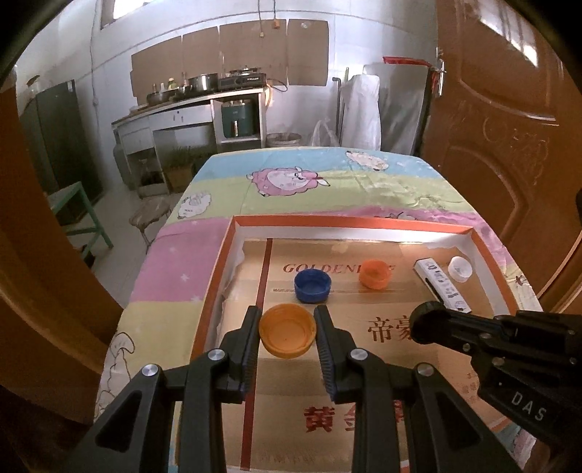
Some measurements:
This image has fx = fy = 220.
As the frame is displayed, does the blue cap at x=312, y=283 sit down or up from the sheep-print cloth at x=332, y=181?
down
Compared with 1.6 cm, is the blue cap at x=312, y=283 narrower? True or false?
false
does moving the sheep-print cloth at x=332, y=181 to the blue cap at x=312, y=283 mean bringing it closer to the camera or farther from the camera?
closer
